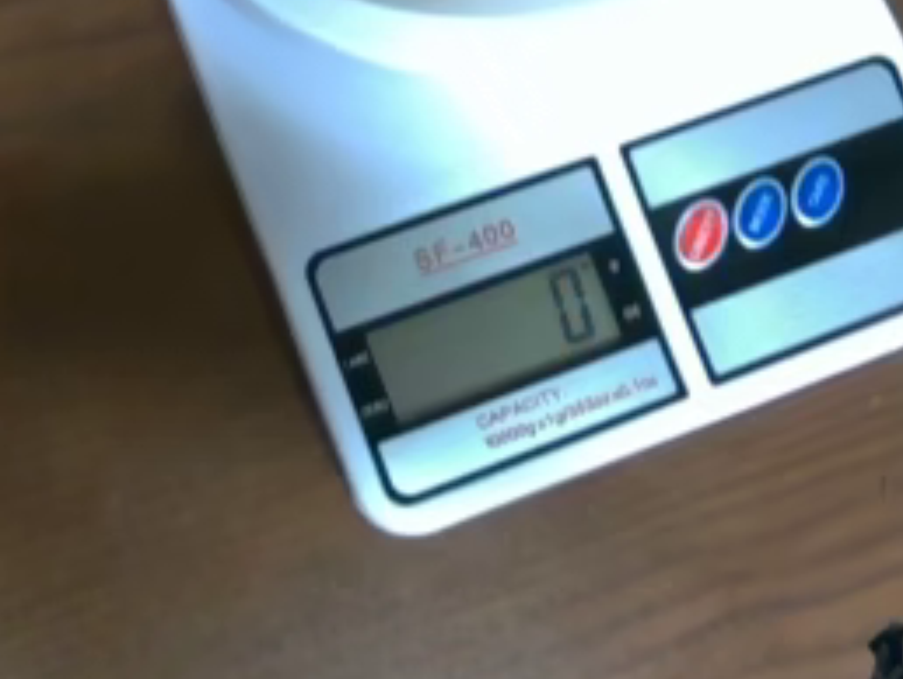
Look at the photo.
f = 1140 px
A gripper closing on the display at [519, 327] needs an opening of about 2.0 cm.
